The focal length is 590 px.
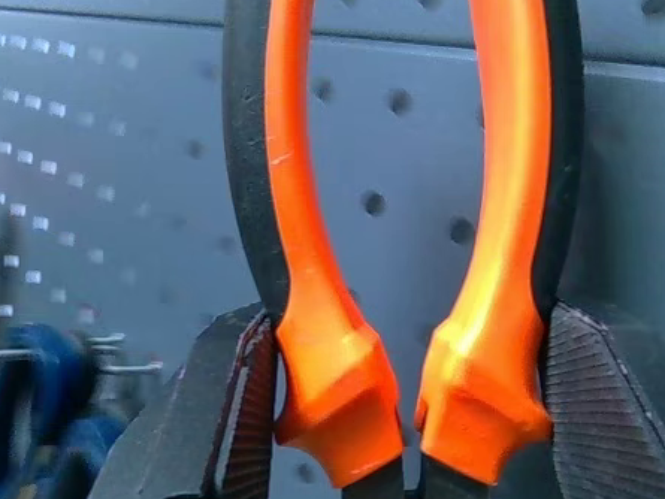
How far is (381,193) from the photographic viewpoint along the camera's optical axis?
0.14 m

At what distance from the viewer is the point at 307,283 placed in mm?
81

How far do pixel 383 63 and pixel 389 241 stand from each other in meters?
0.04

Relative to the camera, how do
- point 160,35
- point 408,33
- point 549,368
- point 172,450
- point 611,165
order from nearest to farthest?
1. point 172,450
2. point 549,368
3. point 611,165
4. point 408,33
5. point 160,35

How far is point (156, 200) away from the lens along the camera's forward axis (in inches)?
7.80

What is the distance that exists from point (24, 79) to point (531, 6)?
255 millimetres

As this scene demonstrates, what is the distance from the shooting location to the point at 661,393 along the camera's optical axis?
0.07 m

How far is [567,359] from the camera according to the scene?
0.264ft

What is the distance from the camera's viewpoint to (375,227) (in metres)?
0.14

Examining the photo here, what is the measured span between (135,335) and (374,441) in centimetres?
14.3

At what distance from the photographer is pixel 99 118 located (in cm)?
22.4

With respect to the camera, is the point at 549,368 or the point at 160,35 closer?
the point at 549,368

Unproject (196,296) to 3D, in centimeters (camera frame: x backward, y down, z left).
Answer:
(-18.4, 1.5, 4.2)

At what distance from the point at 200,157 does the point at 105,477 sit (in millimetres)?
133

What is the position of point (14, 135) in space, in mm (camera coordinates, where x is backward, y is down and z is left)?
(-274, -52, 146)

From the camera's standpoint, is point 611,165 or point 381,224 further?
point 381,224

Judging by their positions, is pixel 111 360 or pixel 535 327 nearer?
pixel 535 327

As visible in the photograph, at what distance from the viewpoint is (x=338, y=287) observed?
8.3 centimetres

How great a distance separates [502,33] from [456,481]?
0.06 meters

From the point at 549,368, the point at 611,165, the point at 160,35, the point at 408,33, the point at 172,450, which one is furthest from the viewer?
the point at 160,35

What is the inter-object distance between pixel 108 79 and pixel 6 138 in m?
0.09

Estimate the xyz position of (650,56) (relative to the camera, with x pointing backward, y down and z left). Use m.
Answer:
(-0.106, -0.035, -0.057)

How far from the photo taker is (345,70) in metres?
0.15
